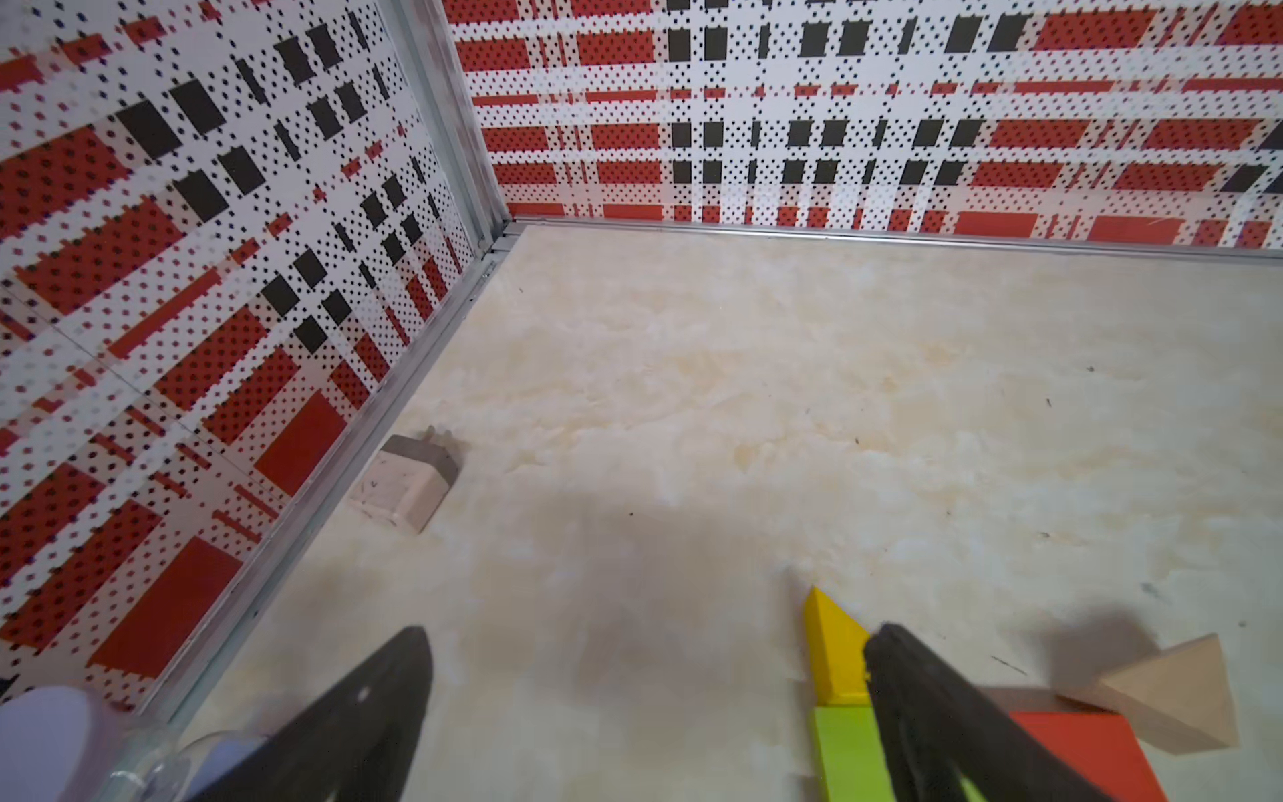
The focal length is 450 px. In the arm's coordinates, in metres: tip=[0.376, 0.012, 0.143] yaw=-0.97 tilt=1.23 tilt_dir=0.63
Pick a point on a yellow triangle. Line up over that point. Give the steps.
Yellow triangle: at (828, 649)
Where the gripper would land: (671, 755)
Gap right in the image ≈ 0.067 m
Gap up in the image ≈ 0.029 m
Image right, in the arm's axes = (cos(yaw), sin(yaw)) = (cos(-0.97), sin(-0.97)) = (0.565, -0.825)
Image up, in the arm's axes = (-sin(yaw), cos(yaw)) = (0.825, 0.565)
Move = gap right × image right + gap up × image up = 0.067 × (0.565, -0.825) + 0.029 × (0.825, 0.565) = (0.062, -0.039) m
Goal = tip + move = (0.376, 0.012) + (0.062, -0.039) = (0.438, -0.027) m
Length of the move = √(0.062² + (-0.039)²) = 0.073 m
Lined up to begin with (within 0.02 m)? 0.073 ≥ 0.02, so no
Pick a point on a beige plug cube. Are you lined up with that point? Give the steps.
Beige plug cube: at (405, 485)
Where the gripper would land: (671, 755)
Gap right in the image ≈ -0.144 m
Gap up in the image ≈ 0.113 m
Image right, in the arm's axes = (cos(yaw), sin(yaw)) = (cos(-0.97), sin(-0.97)) = (0.565, -0.825)
Image up, in the arm's axes = (-sin(yaw), cos(yaw)) = (0.825, 0.565)
Move = gap right × image right + gap up × image up = -0.144 × (0.565, -0.825) + 0.113 × (0.825, 0.565) = (0.012, 0.183) m
Goal = tip + move = (0.376, 0.012) + (0.012, 0.183) = (0.388, 0.195) m
Length of the move = √(0.012² + 0.183²) = 0.183 m
Lined up (within 0.02 m)? 0.183 ≥ 0.02, so no
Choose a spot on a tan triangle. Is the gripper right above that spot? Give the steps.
Tan triangle: at (1173, 694)
Where the gripper would land: (671, 755)
Gap right in the image ≈ 0.188 m
Gap up in the image ≈ 0.011 m
Image right, in the arm's axes = (cos(yaw), sin(yaw)) = (cos(-0.97), sin(-0.97)) = (0.565, -0.825)
Image up, in the arm's axes = (-sin(yaw), cos(yaw)) = (0.825, 0.565)
Move = gap right × image right + gap up × image up = 0.188 × (0.565, -0.825) + 0.011 × (0.825, 0.565) = (0.115, -0.149) m
Goal = tip + move = (0.376, 0.012) + (0.115, -0.149) = (0.491, -0.137) m
Length of the move = √(0.115² + (-0.149)²) = 0.188 m
Lined up (within 0.02 m)? 0.188 ≥ 0.02, so no
